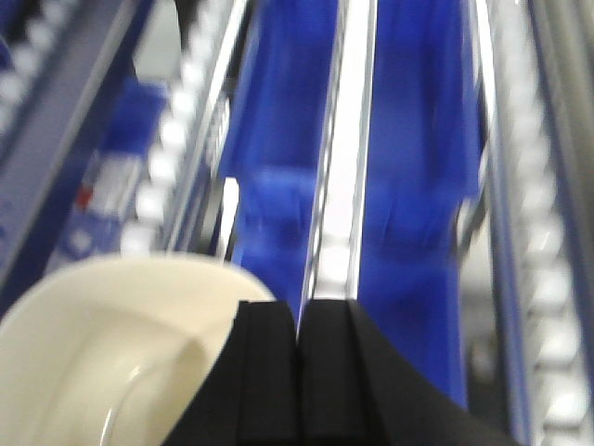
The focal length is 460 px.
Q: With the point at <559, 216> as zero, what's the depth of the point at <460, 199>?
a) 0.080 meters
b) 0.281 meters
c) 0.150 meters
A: b)
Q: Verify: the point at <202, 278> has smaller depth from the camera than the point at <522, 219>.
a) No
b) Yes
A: b)
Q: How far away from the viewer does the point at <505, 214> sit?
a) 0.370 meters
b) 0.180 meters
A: a)
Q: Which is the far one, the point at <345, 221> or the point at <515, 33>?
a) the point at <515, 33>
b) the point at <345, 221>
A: a)
